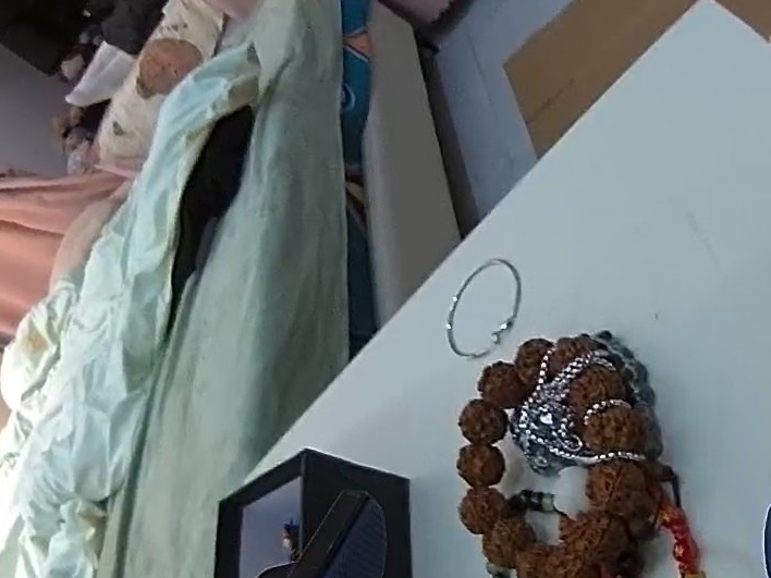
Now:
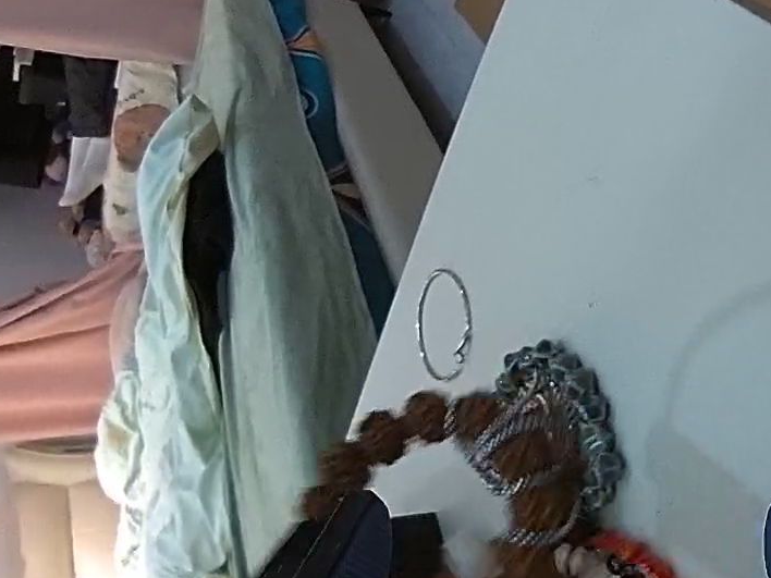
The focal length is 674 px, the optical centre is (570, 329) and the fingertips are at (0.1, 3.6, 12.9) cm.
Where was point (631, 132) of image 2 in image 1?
[735, 190]
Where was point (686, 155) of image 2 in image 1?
out of view
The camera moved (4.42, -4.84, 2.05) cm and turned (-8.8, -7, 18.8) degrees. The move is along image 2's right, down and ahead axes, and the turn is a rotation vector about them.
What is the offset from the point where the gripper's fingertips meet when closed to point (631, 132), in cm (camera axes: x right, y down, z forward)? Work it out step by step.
In image 1: (735, 190)
Lens distortion: small
With the camera's turn undone = (735, 190) rotated by (8.8, 7, -18.8) degrees = (758, 7)
Parallax in x = 758 - 631 = 127 px
Pixels from centre = 758 - 570 = 188 px
Depth = (focal length * move right - pixels from centre * move ahead) / parallax = (674 * 4.42 - 188 * 2.05) / 127 = (2979.08 - 385.4) / 127 = 2593.68 / 127 = 20.4 cm
Right of the camera ≈ 1.9 cm
Down from the camera ≈ -6.2 cm
From the fingertips = (right, down, depth) - fingertips = (1.9, -6.2, 20.4) - (0.1, 3.6, 12.9) = (1.8, -9.8, 7.5) cm
If I closed now, would that point be between the fingertips? no
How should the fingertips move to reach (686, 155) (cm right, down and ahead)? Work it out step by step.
In image 1: out of view, so can't triangulate
Estimated depth ≈ 17.9 cm
Right of the camera ≈ 3.2 cm
Down from the camera ≈ -4.8 cm
From the fingertips = (right, down, depth) - fingertips = (3.2, -4.8, 17.9) - (0.1, 3.6, 12.9) = (3.1, -8.4, 5.0) cm
If I closed now, would that point be between the fingertips? no
